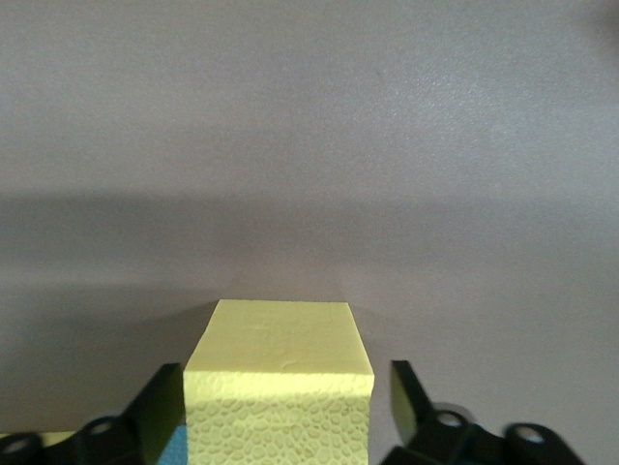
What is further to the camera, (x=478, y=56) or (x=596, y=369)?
(x=596, y=369)

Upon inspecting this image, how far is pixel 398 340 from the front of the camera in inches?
7.02

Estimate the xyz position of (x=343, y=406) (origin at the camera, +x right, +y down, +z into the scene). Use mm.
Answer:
(10, 53, 115)

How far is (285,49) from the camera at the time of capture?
0.15 m

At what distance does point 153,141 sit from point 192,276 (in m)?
0.06

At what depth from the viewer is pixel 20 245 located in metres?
0.16

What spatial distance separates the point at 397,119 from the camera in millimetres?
160

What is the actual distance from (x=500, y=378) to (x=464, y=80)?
143 millimetres

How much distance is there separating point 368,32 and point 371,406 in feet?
0.56

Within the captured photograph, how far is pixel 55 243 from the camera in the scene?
6.35 inches

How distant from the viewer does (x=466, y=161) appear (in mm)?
165

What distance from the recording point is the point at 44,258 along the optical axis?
0.16 metres

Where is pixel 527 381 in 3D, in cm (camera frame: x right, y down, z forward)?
(10.9, 7.4, 18.7)

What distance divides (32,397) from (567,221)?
0.863 ft

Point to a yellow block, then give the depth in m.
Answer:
(279,387), 0.113 m

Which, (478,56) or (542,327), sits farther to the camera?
(542,327)

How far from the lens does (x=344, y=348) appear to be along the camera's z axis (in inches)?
5.12
